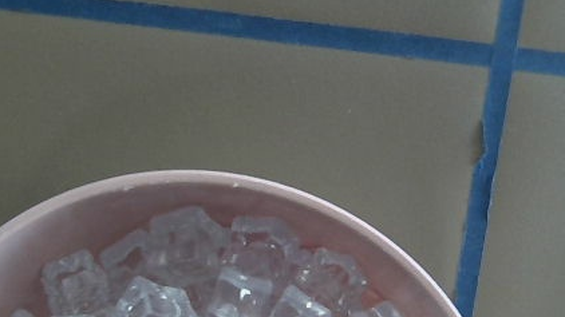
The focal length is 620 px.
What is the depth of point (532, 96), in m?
0.275
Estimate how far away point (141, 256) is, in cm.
23.9
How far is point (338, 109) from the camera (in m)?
0.276
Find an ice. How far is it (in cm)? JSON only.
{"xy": [75, 280], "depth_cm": 23.8}
